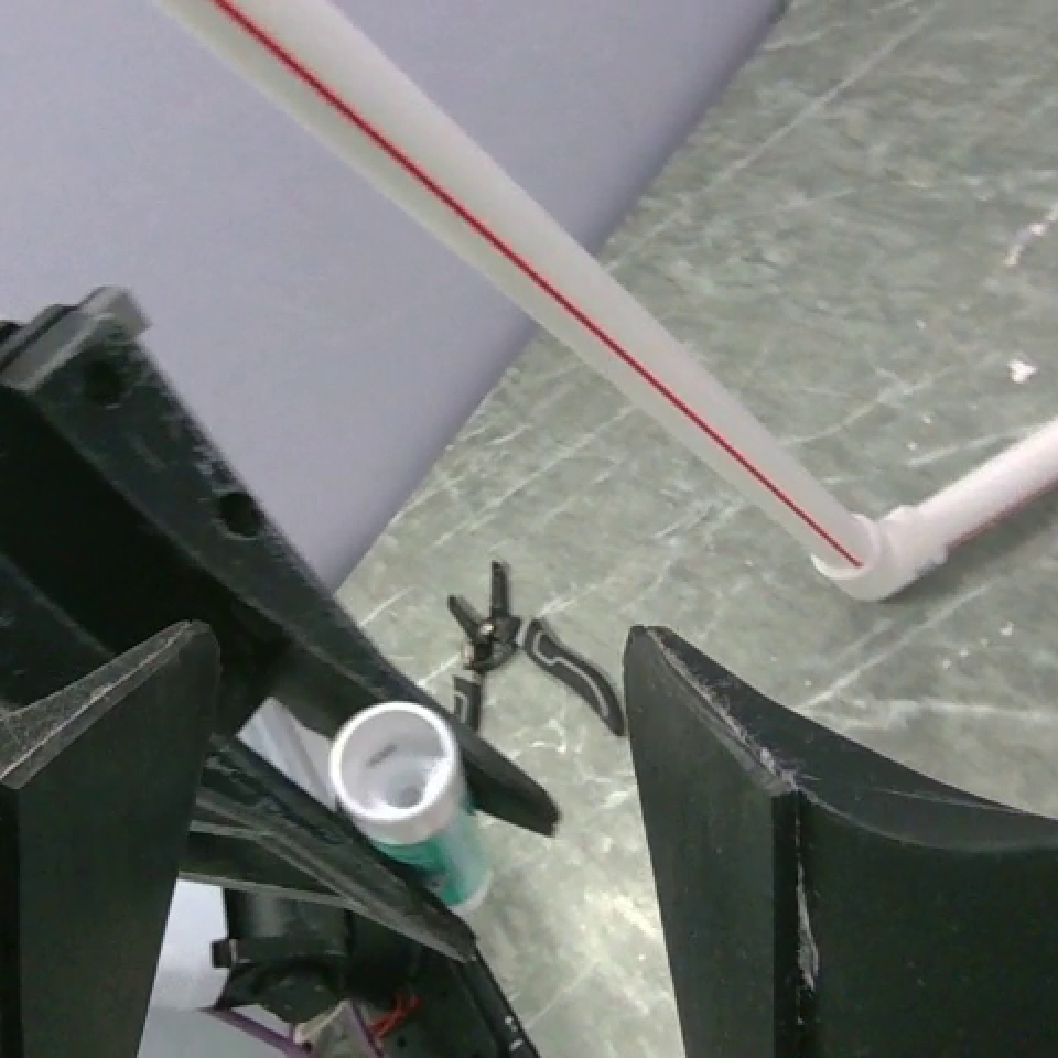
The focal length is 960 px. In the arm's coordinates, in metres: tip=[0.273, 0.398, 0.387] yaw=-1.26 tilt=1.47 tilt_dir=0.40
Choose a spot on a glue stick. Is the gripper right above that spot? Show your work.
Glue stick: at (397, 772)
Spot straight below the gripper: (1043, 939)
Offset right in the picture ≈ -0.012 m
Offset up in the picture ≈ -0.016 m (as if seen from straight overhead; perspective puts the point's pixel above the landing spot)
Picture right, in the arm's axes = (cos(yaw), sin(yaw)) = (cos(-1.26), sin(-1.26)) = (0.306, -0.952)
Picture up, in the arm's axes = (-sin(yaw), cos(yaw)) = (0.952, 0.306)
Move = offset right × picture right + offset up × picture up = -0.012 × (0.306, -0.952) + (-0.016) × (0.952, 0.306) = (-0.019, 0.007) m
New position = tip + move = (0.273, 0.398) + (-0.019, 0.007) = (0.254, 0.405) m
Length of the move = √((-0.019)² + 0.007²) = 0.02025 m
Lined up (within 0.02 m)? 0.02025 ≥ 0.02, so no
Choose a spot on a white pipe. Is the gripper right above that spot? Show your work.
White pipe: at (360, 126)
Spot straight below the gripper: (1043, 939)
Offset right in the picture ≈ -0.017 m
Offset up in the picture ≈ 0.138 m
Picture right, in the arm's axes = (cos(yaw), sin(yaw)) = (cos(-1.26), sin(-1.26)) = (0.306, -0.952)
Picture up, in the arm's axes = (-sin(yaw), cos(yaw)) = (0.952, 0.306)
Move = offset right × picture right + offset up × picture up = -0.017 × (0.306, -0.952) + 0.138 × (0.952, 0.306) = (0.126, 0.058) m
New position = tip + move = (0.273, 0.398) + (0.126, 0.058) = (0.399, 0.456) m
Length of the move = √(0.126² + 0.058²) = 0.139 m
Lined up (within 0.02 m)? 0.139 ≥ 0.02, so no
